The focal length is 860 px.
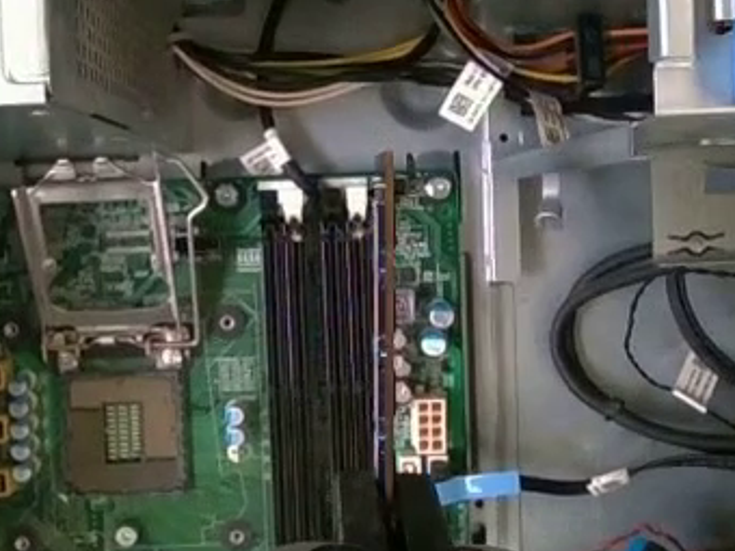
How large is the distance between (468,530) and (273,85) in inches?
6.69

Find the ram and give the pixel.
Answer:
(383,336)

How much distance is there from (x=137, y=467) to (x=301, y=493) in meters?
0.057

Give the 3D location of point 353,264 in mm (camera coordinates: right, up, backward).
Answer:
(-5, 4, -286)

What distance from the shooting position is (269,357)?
11.32 inches

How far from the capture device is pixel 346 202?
275 mm

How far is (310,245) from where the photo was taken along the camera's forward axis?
28.4 centimetres

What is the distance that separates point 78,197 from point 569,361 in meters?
0.176

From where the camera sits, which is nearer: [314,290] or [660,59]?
[660,59]

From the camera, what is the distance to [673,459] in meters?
0.296

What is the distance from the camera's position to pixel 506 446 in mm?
314

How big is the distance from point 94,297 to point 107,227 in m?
0.024

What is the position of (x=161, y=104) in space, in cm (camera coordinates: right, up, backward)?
(-6.1, 5.0, -24.7)

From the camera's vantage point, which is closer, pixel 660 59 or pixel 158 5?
pixel 660 59

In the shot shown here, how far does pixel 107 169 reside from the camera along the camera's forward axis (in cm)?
25.9

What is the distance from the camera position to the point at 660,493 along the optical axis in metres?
0.317

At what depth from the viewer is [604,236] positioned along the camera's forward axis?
0.309 m

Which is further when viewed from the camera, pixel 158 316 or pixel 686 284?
pixel 686 284
